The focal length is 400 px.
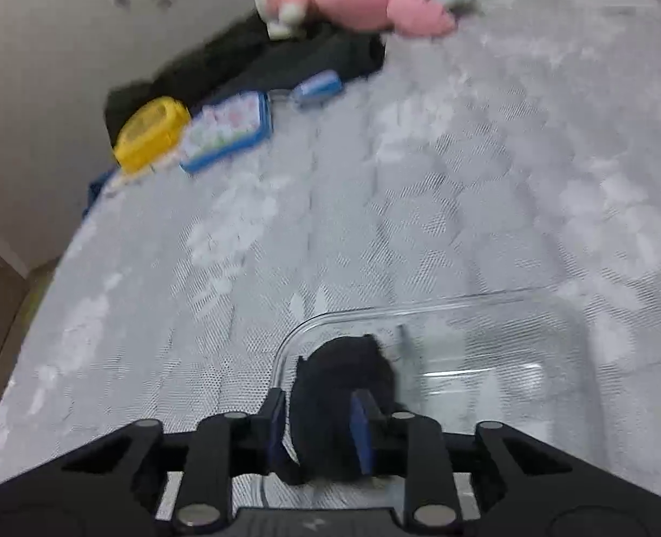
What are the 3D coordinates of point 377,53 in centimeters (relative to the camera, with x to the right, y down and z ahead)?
(8.0, -36.2, 60.6)

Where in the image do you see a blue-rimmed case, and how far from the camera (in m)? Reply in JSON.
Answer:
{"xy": [229, 131], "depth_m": 0.564}

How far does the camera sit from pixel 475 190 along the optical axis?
362 mm

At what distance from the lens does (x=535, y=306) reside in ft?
0.878

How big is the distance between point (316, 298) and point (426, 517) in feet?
0.952

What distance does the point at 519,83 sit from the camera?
46.5 centimetres

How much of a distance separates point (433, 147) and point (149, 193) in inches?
17.77

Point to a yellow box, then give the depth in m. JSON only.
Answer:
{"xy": [151, 133], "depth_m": 0.650}

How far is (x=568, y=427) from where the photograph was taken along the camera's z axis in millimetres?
205

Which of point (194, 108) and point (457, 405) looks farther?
point (194, 108)

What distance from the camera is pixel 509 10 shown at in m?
0.669

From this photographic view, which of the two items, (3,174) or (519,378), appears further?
(3,174)

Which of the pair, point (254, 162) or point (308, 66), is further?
point (308, 66)

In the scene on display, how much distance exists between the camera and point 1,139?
119.7cm

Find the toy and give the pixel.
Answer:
[343, 387]

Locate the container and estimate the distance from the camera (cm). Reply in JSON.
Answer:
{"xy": [424, 309], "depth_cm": 30.1}

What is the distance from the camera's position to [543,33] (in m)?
0.557

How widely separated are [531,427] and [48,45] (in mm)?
1560

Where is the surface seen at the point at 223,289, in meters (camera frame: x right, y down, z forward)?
(-0.106, 0.020, 0.391)

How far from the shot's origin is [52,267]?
1.773 meters

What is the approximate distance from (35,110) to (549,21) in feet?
5.302
